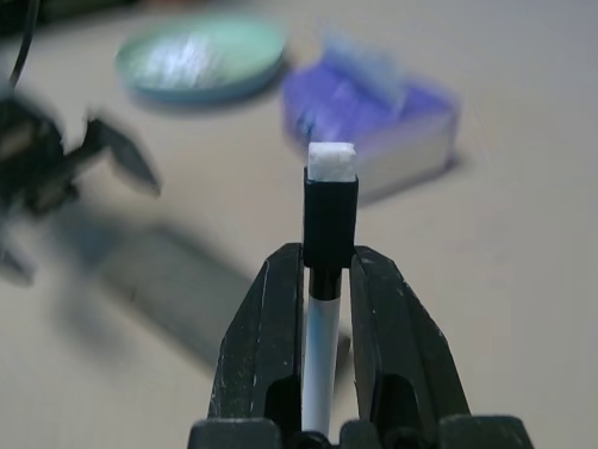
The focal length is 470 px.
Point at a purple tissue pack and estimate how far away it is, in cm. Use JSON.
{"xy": [405, 143], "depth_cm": 35.0}
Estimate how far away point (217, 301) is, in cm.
26.7
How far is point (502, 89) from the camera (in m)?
0.49
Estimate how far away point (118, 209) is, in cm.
37.0
